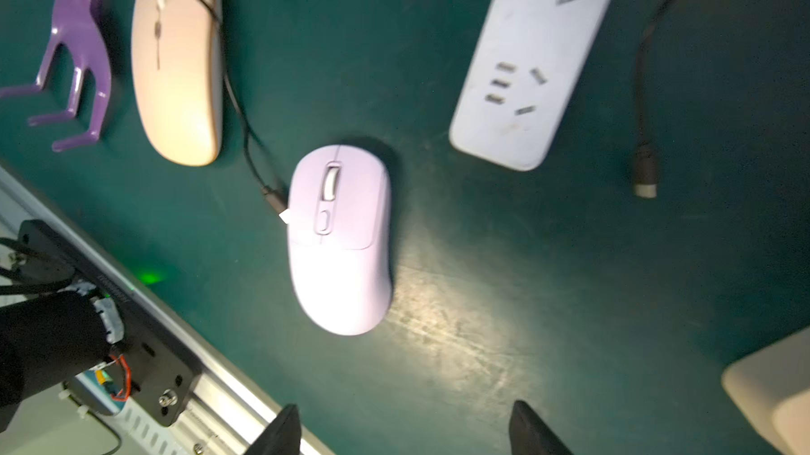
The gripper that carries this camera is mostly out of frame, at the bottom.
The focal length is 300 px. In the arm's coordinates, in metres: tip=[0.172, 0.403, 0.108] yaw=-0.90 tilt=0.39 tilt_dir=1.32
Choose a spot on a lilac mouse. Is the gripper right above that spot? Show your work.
Lilac mouse: at (340, 243)
Going straight down, the gripper lands at: (445, 316)
Error right in the image ≈ -0.054 m
Error up in the image ≈ 0.046 m
Image right, in the arm's axes = (cos(yaw), sin(yaw)) = (cos(-0.90), sin(-0.90)) = (0.622, -0.783)
Image up, in the arm's axes = (-sin(yaw), cos(yaw)) = (0.783, 0.622)
Move = error right × image right + error up × image up = -0.054 × (0.622, -0.783) + 0.046 × (0.783, 0.622) = (0.002, 0.071) m
Goal = tip + move = (0.172, 0.403) + (0.002, 0.071) = (0.174, 0.474) m
Length of the move = √(0.002² + 0.071²) = 0.071 m
Lined up (within 0.02 m)? 0.071 ≥ 0.02, so no
